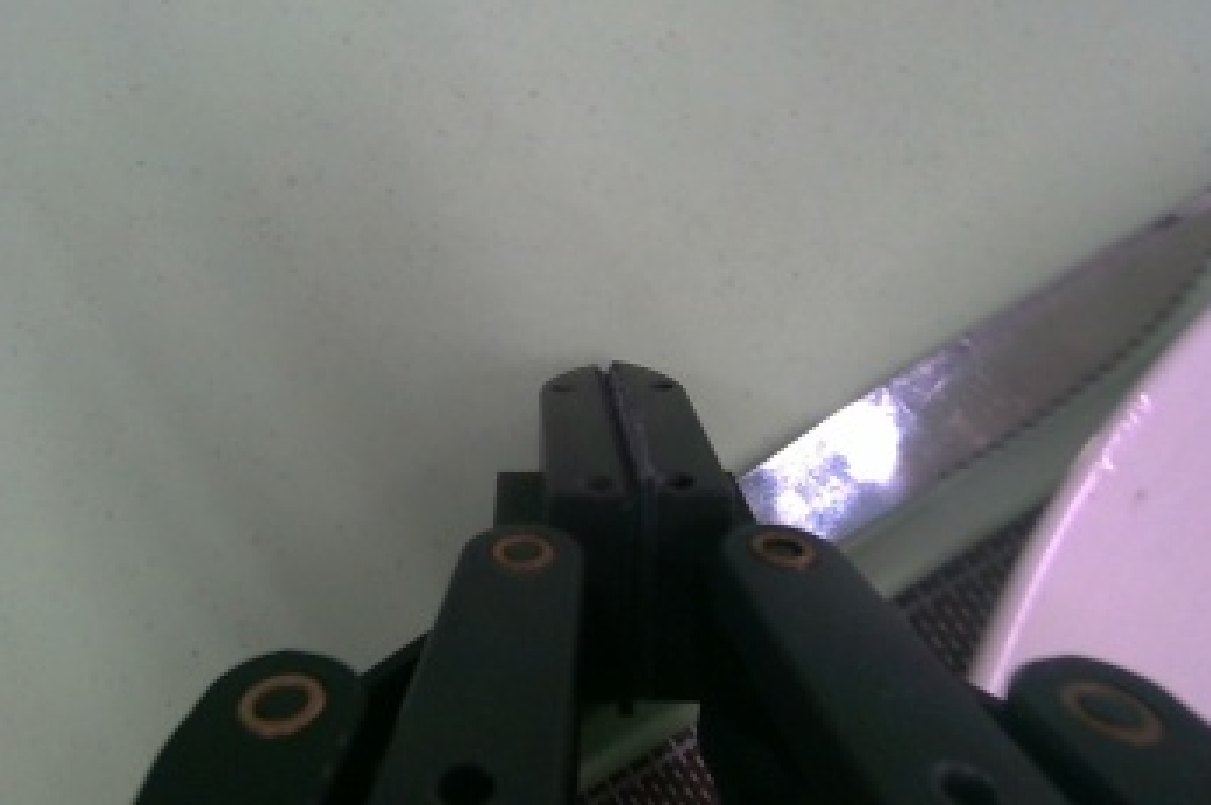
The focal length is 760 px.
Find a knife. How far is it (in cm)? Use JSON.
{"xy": [992, 383], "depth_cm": 10.4}
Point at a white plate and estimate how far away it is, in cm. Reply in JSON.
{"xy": [1139, 589], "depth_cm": 7.6}
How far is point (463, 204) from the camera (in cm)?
11.6
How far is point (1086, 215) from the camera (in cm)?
10.5
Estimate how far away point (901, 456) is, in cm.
10.5
